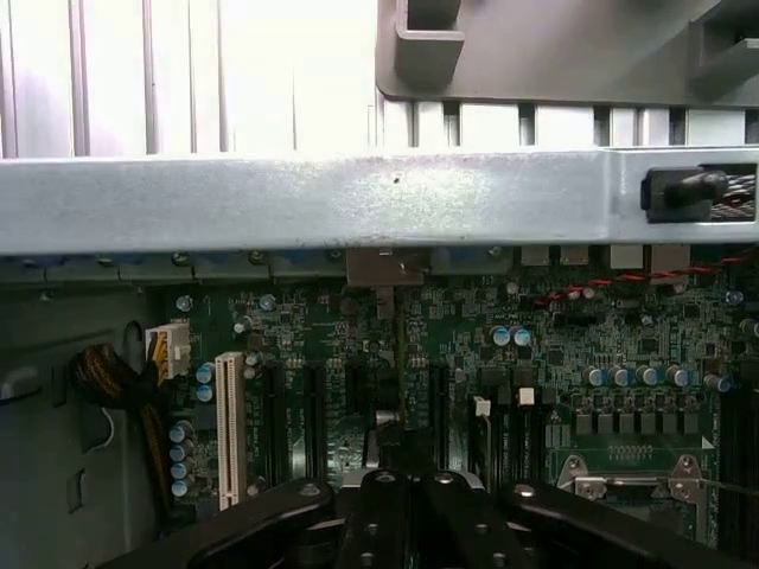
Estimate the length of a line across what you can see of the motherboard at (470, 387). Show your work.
Real size: about 26.6 cm
Opposite edges: (188, 372), (723, 401)
Size in the image = sqrt((723 - 188)^2 + (401 - 372)^2) = 536 px
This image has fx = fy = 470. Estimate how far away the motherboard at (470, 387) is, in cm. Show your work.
Depth = focal length * real size / size in the image = 470 * 26.6 / 536 = 23.3 cm
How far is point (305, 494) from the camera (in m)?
0.097
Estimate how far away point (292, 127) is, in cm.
24.3
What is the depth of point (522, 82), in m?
0.239
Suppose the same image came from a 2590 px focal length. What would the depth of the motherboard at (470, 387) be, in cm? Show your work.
Depth = focal length * real size / size in the image = 2590 * 26.6 / 536 = 128.5 cm
